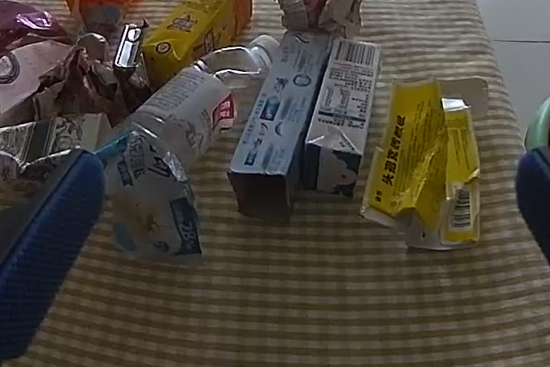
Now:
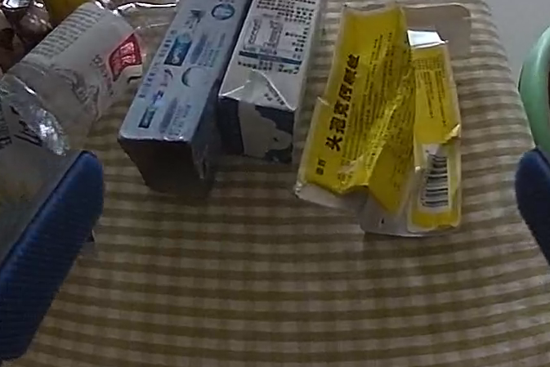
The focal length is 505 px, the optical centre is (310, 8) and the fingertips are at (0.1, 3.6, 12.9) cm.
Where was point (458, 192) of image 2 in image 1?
[478, 218]
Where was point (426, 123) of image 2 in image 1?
[454, 167]
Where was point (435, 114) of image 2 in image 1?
[461, 161]
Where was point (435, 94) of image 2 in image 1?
[461, 146]
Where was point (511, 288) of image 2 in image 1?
[517, 288]
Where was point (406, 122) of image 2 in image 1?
[441, 165]
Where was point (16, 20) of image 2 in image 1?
[126, 77]
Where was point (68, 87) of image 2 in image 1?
[182, 133]
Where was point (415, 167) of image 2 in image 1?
[446, 198]
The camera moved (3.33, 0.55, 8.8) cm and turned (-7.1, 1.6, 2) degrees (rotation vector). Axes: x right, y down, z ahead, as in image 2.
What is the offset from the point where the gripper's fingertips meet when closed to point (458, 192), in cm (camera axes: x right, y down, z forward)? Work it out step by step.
Match in image 1: (478, 218)
Lens distortion: too large to triangulate
Estimated depth ≈ 22.7 cm
Right of the camera ≈ 7.3 cm
Down from the camera ≈ 9.0 cm
Offset = (right, down, depth) − fingertips = (7.3, 9.0, 22.7) − (0.1, 3.6, 12.9) = (7.2, 5.4, 9.8) cm
Between the fingers? no
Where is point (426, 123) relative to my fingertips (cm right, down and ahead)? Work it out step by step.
Match in image 1: (454, 167)
Lens distortion: too large to triangulate
Estimated depth ≈ 25.1 cm
Right of the camera ≈ 6.0 cm
Down from the camera ≈ 5.9 cm
Offset = (right, down, depth) − fingertips = (6.0, 5.9, 25.1) − (0.1, 3.6, 12.9) = (5.9, 2.3, 12.2) cm
Between the fingers? no
